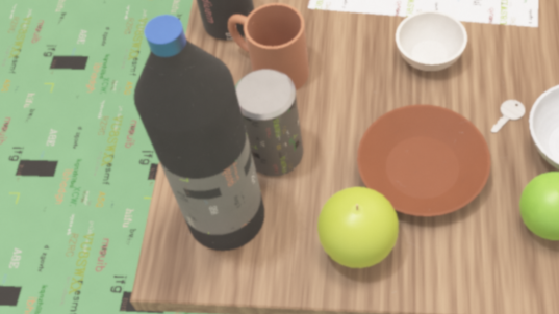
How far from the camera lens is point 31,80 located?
6.824 ft

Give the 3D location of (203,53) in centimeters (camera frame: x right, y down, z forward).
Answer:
(-6.3, -8.6, 64.6)

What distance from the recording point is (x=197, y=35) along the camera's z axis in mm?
1017

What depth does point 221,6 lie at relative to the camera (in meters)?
0.947

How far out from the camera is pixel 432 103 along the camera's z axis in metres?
0.922

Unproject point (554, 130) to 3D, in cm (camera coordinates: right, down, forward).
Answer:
(31.7, -3.1, 87.8)

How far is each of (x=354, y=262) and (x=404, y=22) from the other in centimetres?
33.2

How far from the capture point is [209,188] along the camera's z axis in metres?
0.731

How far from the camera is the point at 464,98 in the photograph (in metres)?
0.921

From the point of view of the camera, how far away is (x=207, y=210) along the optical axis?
76.6 centimetres

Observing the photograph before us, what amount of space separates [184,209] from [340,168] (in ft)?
0.650

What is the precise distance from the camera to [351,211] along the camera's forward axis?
767 millimetres

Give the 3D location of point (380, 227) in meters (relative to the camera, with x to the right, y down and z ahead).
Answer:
(0.101, 0.070, 0.763)

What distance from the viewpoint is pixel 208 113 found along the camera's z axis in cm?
64.8
